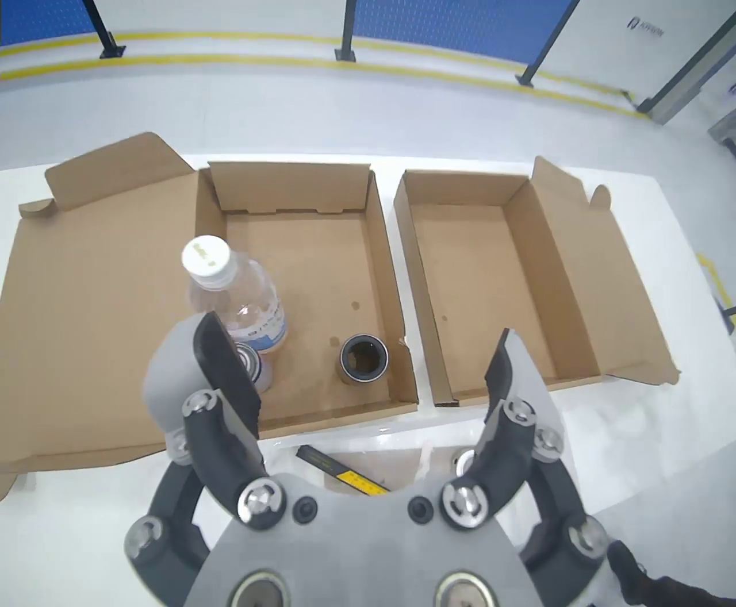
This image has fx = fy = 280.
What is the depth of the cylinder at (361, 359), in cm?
29.1
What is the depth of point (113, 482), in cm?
27.1
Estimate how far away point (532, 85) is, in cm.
206.5
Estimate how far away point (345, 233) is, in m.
0.404
